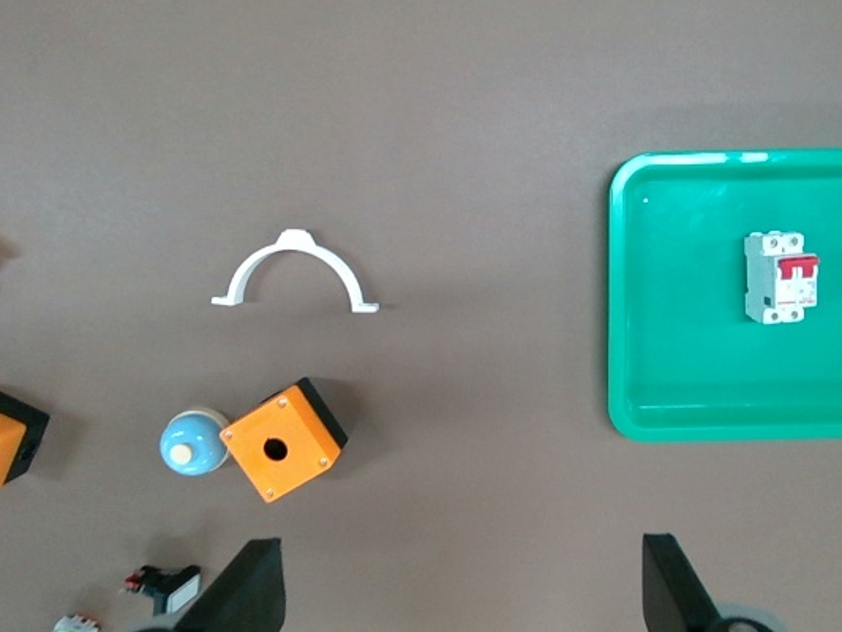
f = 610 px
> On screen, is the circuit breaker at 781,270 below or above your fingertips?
Above.
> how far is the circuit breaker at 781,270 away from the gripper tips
Roughly 0.427m.
